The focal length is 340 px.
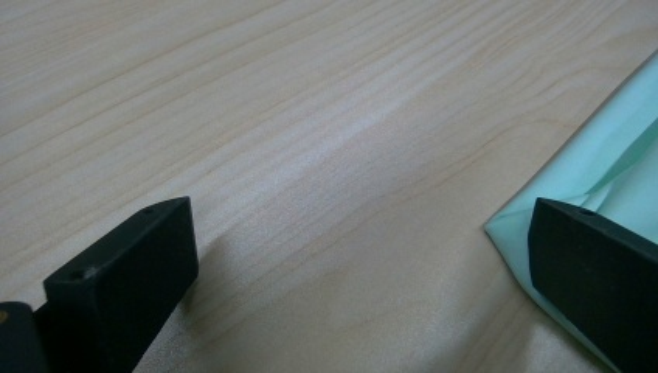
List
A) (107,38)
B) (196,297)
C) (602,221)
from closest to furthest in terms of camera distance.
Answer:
(602,221), (196,297), (107,38)

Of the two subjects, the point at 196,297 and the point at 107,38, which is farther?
the point at 107,38

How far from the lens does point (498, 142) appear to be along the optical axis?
11.6cm

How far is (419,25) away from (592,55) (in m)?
0.07

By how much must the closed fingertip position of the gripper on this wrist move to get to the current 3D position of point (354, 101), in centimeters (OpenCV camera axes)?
(0.0, -3.9, 1.1)

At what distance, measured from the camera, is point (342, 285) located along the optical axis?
0.10 metres

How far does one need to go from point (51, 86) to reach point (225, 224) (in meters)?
0.09

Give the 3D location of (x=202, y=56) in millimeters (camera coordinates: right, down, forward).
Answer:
(-51, -52, 135)

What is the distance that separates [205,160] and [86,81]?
6.3 centimetres

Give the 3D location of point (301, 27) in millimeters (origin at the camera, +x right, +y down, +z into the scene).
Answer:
(-12, -68, 143)

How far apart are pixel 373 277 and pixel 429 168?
1.62 inches

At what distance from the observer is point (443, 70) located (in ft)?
0.43

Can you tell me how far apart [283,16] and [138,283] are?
125 mm

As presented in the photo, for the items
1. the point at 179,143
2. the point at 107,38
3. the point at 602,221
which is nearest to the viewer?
the point at 602,221

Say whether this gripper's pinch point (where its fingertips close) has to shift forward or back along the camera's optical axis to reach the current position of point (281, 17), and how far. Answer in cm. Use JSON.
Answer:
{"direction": "forward", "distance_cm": 3.2}

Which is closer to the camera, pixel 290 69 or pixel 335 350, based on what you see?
pixel 335 350

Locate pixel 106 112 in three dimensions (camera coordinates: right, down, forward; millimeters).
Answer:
(-81, -27, 122)

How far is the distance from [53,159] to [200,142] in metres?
0.05

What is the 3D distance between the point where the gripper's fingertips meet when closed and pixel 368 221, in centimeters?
1.1

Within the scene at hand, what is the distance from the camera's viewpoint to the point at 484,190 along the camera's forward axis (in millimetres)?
108

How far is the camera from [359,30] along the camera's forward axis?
0.14 metres

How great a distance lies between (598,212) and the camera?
9.0 centimetres

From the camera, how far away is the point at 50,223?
0.10m

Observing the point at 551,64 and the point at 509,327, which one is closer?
the point at 509,327

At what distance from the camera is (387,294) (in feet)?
0.31

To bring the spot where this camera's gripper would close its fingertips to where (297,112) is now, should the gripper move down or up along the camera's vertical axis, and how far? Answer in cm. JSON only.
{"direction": "up", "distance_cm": 3.4}

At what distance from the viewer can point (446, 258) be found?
0.10 metres
